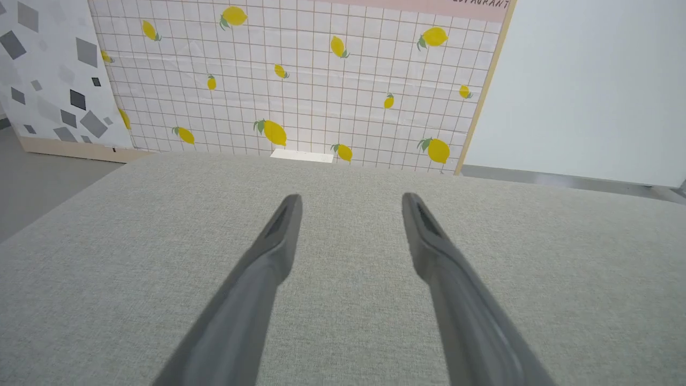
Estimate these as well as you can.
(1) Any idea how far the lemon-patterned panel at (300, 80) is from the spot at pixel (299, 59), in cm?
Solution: 6.1cm
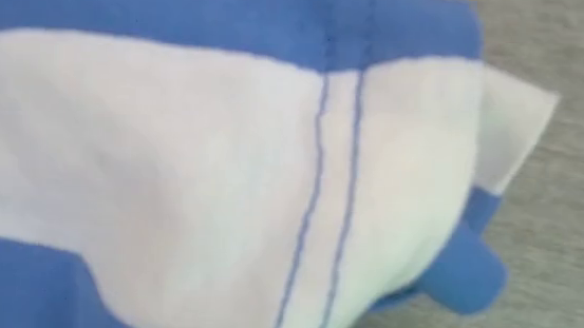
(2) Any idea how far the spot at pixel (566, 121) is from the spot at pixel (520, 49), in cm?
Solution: 1.5cm
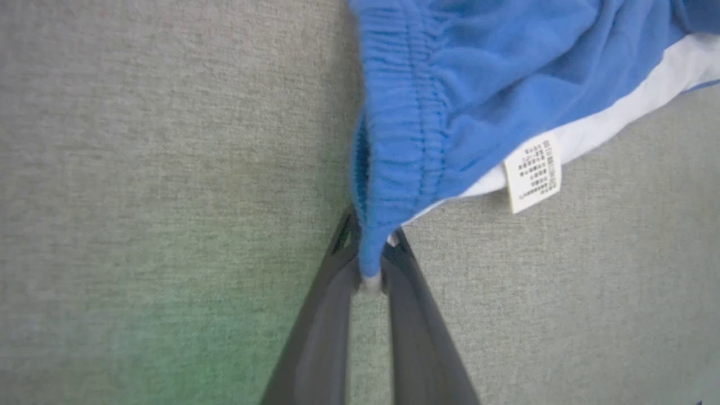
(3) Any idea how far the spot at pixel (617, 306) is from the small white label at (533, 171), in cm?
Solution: 10.1cm
